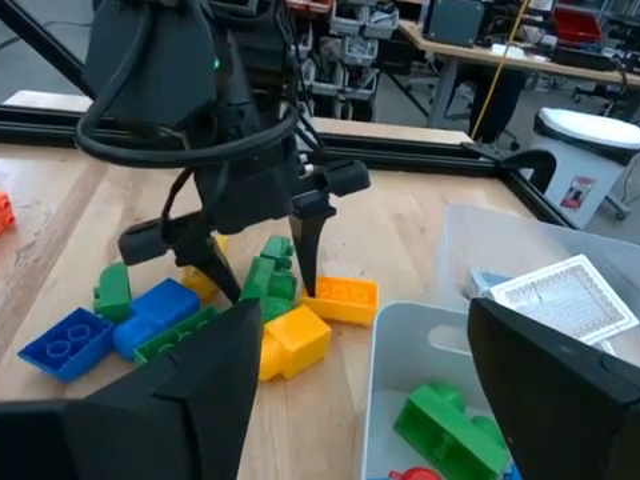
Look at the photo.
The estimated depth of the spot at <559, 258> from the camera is 380mm.
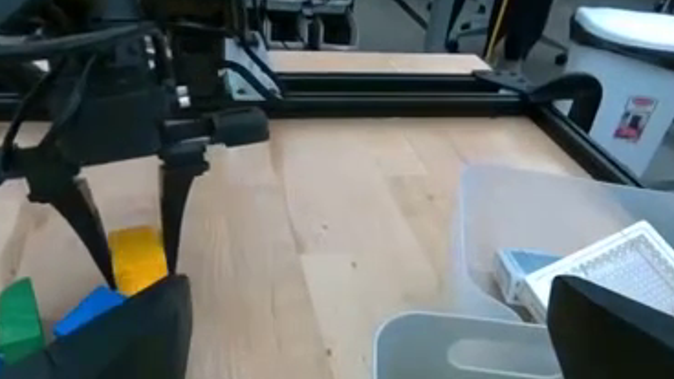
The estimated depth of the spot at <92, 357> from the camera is 71mm.
